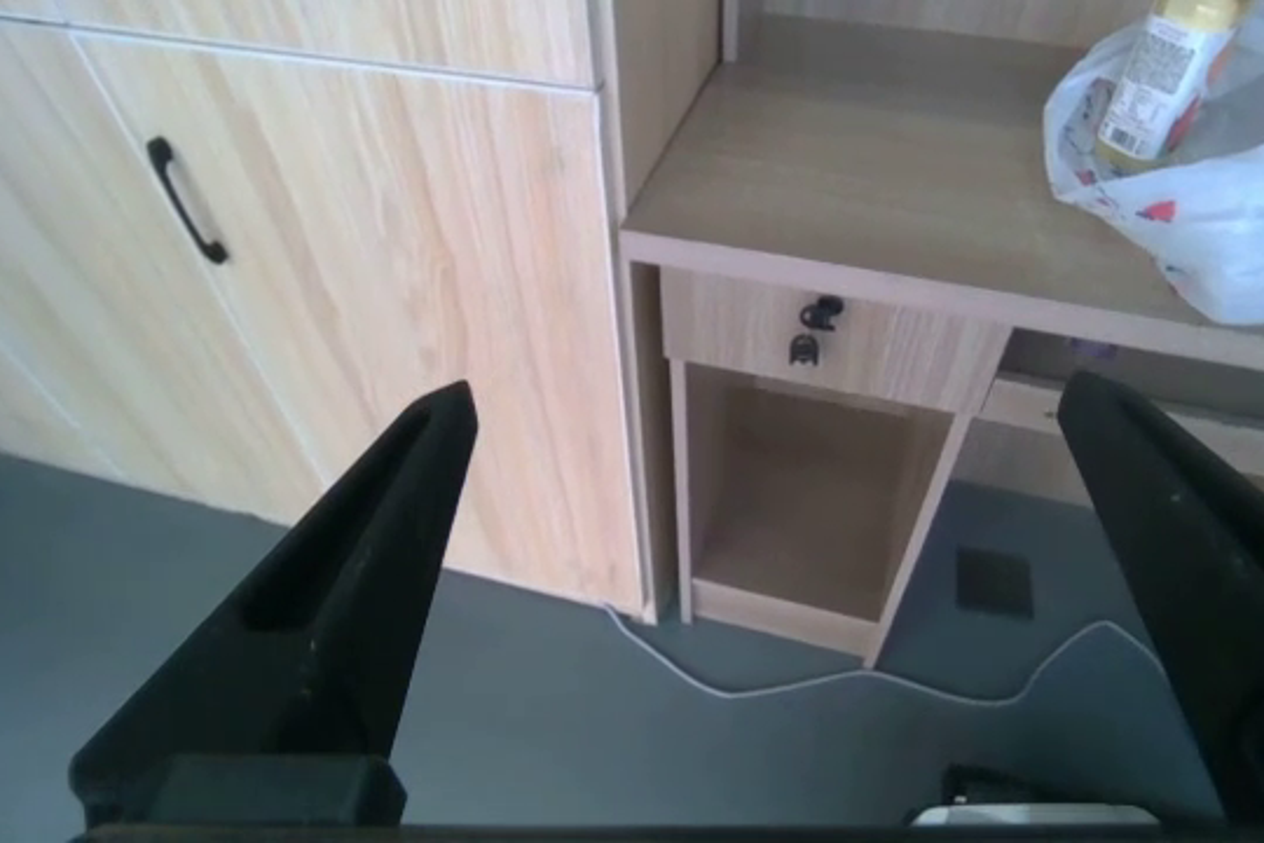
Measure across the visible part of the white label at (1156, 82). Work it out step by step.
True span ~ 5.7 cm
Opposite edges: (1125, 66), (1192, 100)
Span in the image = sqrt((1192 - 1125)**2 + (100 - 66)**2) = 75 px
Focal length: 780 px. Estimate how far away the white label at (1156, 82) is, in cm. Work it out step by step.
Depth = focal length * true span / span in the image = 780 * 5.7 / 75 = 59.3 cm
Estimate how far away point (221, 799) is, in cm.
6.6
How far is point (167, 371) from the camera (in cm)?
88.5
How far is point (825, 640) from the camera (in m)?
1.042
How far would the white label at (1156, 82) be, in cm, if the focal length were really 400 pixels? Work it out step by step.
Depth = focal length * true span / span in the image = 400 * 5.7 / 75 = 30.4 cm
